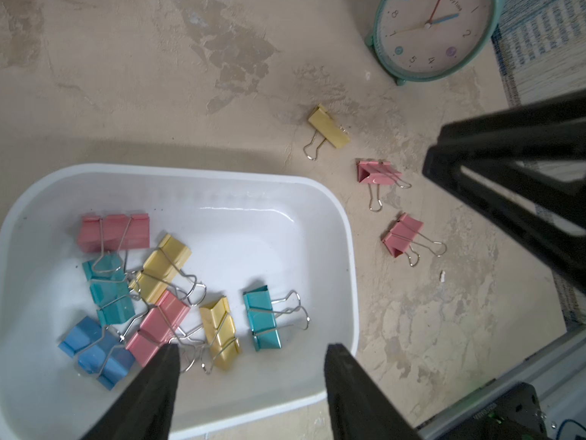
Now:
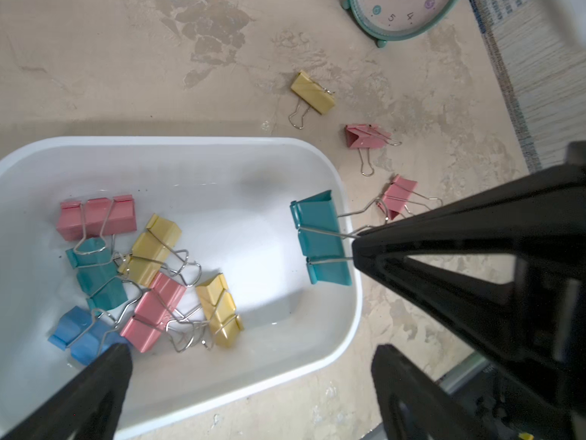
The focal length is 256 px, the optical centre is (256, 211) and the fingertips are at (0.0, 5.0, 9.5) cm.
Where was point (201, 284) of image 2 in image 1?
[205, 305]
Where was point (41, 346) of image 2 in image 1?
[52, 351]
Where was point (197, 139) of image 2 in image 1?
[215, 173]
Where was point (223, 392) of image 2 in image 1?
[218, 418]
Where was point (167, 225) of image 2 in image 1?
[179, 247]
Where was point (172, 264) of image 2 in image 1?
[180, 283]
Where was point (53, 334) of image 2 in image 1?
[63, 341]
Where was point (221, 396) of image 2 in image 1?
[216, 421]
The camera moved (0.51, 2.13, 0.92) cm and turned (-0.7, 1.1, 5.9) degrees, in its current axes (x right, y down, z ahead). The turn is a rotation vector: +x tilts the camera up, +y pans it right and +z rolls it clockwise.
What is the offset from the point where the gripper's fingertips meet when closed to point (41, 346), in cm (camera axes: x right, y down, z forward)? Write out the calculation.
In image 1: (52, 351)
Lens distortion: small
Corrected for the turn = (52, 351) rotated by (0.7, -1.1, -5.9) degrees = (61, 370)
Shift in y = 370 - 346 = 24 px
Pixels from centre = 370 - 211 = 159 px
Depth = (focal length · move down - pixels from centre · move ahead) / shift = (256 · 2.13 - 159 · 0.92) / 24 = (545.28 - 146.28) / 24 = 399 / 24 = 16.6 cm
Right of the camera ≈ -13.9 cm
Down from the camera ≈ 8.3 cm
From the fingertips = (right, down, depth) - fingertips = (-13.9, 8.3, 16.6) - (0.0, 5.0, 9.5) = (-13.9, 3.3, 7.1) cm
Is that point where the fingertips would close? no
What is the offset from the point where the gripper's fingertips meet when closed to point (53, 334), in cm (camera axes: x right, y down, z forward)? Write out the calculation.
In image 1: (63, 341)
Lens distortion: small
Corrected for the turn = (63, 341) rotated by (0.7, -1.1, -5.9) degrees = (71, 358)
Shift in y = 358 - 334 = 24 px
Pixels from centre = 358 - 211 = 147 px
Depth = (focal length · move down - pixels from centre · move ahead) / shift = (256 · 2.13 - 147 · 0.92) / 24 = (545.28 - 135.24) / 24 = 410.04 / 24 = 17.1 cm
Right of the camera ≈ -13.6 cm
Down from the camera ≈ 7.7 cm
From the fingertips = (right, down, depth) - fingertips = (-13.6, 7.7, 17.1) - (0.0, 5.0, 9.5) = (-13.6, 2.7, 7.6) cm
Is that point where the fingertips would close? no
